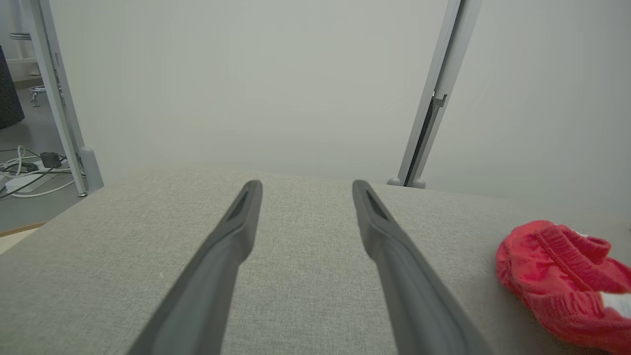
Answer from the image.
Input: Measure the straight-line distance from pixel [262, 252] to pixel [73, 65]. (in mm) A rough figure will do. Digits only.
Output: 853
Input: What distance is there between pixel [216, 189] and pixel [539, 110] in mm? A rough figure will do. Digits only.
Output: 861
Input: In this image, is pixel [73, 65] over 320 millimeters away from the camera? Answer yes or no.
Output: Yes.
